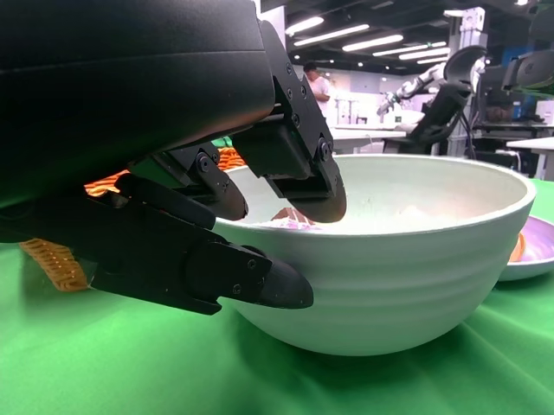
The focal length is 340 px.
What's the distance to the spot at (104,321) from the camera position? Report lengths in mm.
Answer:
241
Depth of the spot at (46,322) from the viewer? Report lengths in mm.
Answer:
240
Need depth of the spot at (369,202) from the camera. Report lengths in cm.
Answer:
35
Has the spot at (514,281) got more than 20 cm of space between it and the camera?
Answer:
Yes.
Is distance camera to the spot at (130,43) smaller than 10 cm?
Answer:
Yes.
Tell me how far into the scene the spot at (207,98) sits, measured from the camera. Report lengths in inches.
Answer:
3
